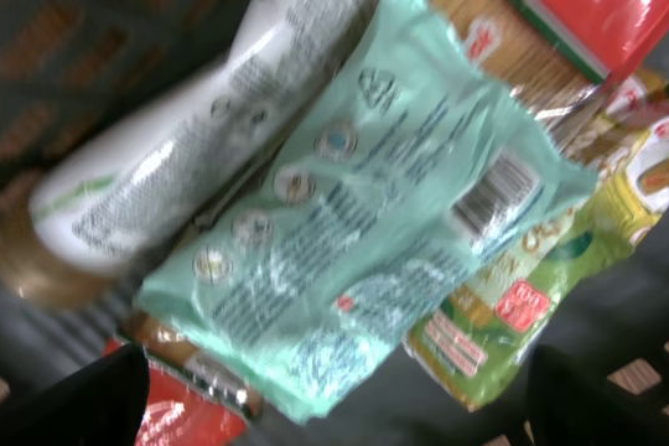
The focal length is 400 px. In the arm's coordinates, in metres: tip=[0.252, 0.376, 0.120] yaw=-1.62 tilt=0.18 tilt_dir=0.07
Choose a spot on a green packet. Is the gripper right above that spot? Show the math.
Green packet: at (419, 172)
Going straight down, the gripper lands at: (330, 297)
Offset right in the image ~ 0.025 m
Offset up in the image ~ 0.041 m
Image right, in the arm's axes = (cos(yaw), sin(yaw)) = (cos(-1.62), sin(-1.62)) = (-0.049, -0.999)
Image up, in the arm's axes = (-sin(yaw), cos(yaw)) = (0.999, -0.049)
Move = offset right * image right + offset up * image up = 0.025 * (-0.049, -0.999) + 0.041 * (0.999, -0.049) = (0.040, -0.027) m
Goal = tip + move = (0.252, 0.376) + (0.040, -0.027) = (0.292, 0.349) m
Distance to move = sqrt(0.040**2 + (-0.027)**2) = 0.048 m
Lined up (within 0.02 m)? 0.048 >= 0.02, so no
